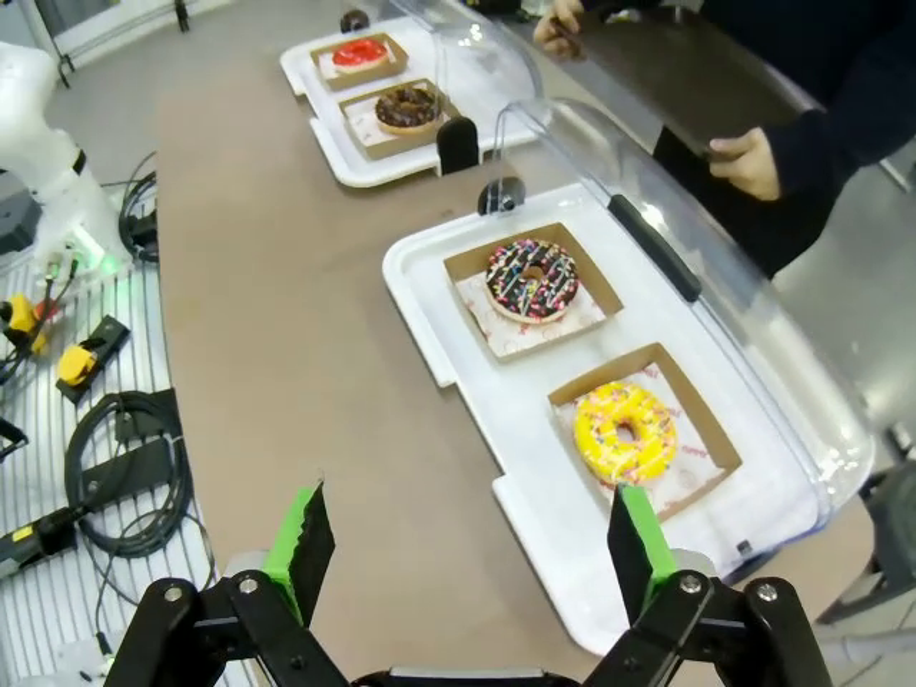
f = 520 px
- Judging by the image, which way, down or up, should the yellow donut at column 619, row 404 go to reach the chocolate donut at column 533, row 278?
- Up.
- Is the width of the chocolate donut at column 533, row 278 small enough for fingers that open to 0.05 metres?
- No.
